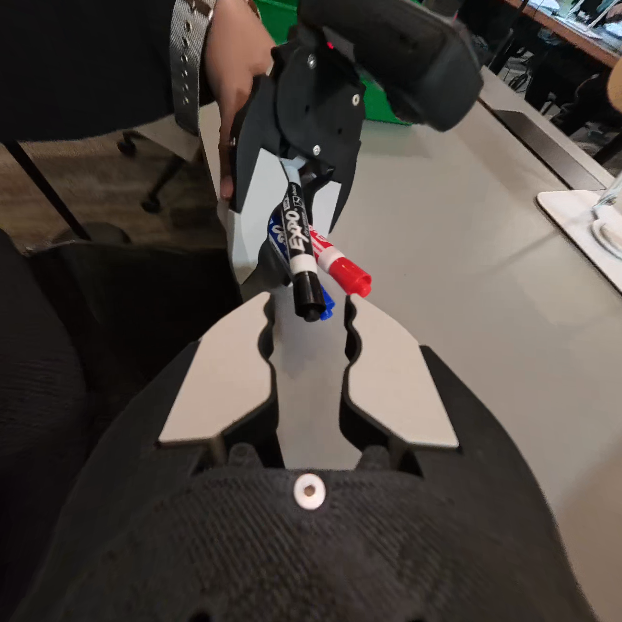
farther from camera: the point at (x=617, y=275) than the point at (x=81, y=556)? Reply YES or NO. YES
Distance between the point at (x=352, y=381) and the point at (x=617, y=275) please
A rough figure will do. 19 in
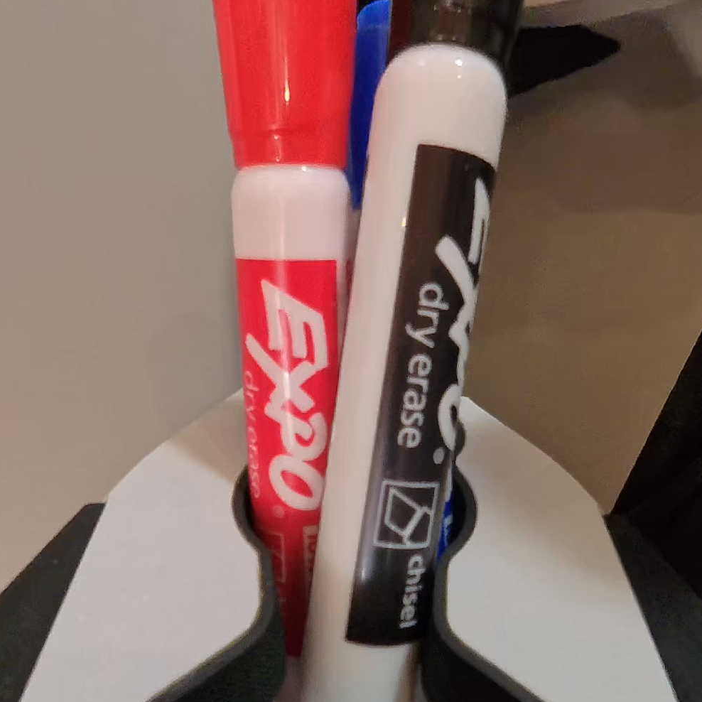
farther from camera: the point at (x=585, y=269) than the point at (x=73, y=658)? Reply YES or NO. YES
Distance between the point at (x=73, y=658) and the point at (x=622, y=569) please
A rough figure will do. 3 in
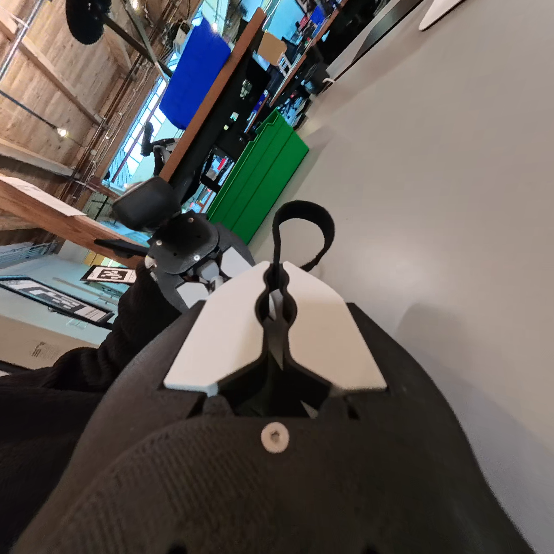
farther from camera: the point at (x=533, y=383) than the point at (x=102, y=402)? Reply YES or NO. YES
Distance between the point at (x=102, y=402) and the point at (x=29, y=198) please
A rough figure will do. 85 in
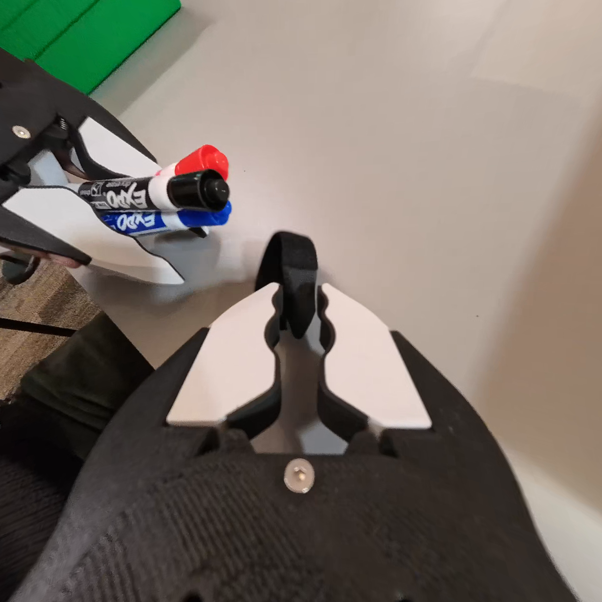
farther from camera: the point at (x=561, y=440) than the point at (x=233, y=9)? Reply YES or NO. NO
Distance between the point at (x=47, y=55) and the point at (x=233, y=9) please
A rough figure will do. 9 in
